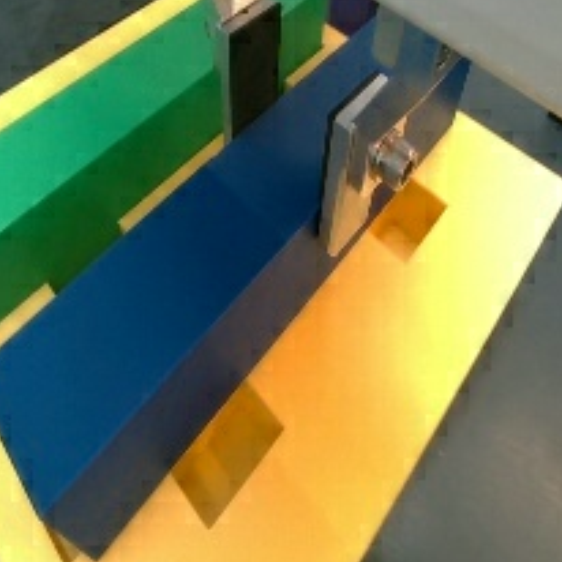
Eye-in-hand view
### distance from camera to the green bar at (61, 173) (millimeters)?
149 millimeters

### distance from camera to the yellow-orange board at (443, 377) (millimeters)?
148 millimeters

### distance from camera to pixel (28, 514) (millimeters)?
125 millimeters

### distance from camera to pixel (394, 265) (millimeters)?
168 millimeters

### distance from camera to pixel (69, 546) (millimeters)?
126 millimeters

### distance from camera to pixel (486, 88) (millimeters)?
310 millimeters

